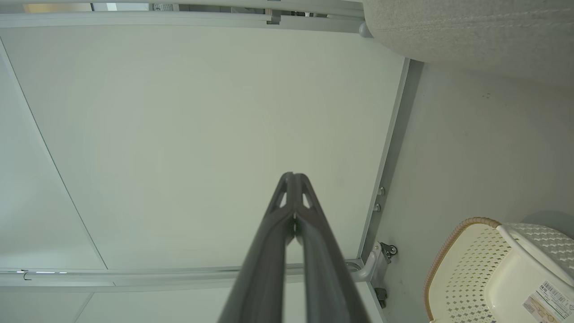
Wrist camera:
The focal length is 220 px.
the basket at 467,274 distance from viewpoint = 43 cm
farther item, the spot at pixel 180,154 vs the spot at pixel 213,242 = The spot at pixel 213,242
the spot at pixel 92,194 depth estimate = 76 cm
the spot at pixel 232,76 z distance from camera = 64 cm
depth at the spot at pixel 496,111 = 45 cm
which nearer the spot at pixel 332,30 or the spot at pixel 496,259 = The spot at pixel 496,259
